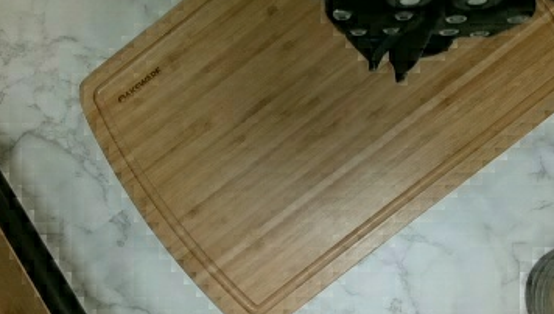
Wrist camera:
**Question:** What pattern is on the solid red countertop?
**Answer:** The countertop isn't solid red; it is whitish with grey marble-like veins.

**Question:** Distance of the surface at (213, 13) from the lens? (Unit: inches)
**Answer:** 18.8

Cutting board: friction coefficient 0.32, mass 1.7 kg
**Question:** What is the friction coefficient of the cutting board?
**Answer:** 0.32

**Question:** From the camera, how far is the surface at (498, 136)? (Unit: inches)
**Answer:** 16.9

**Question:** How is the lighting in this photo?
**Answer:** Rather dim and uneven

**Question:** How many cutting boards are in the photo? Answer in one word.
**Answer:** One

**Question:** Range to the bamboo cutting board at pixel (310, 167)? (Unit: inches)
**Answer:** 17.8

**Question:** What distance is there between the surface at (459, 238) and the bamboo cutting board at pixel (310, 167)? (Unit: inches)
**Answer:** 6.0

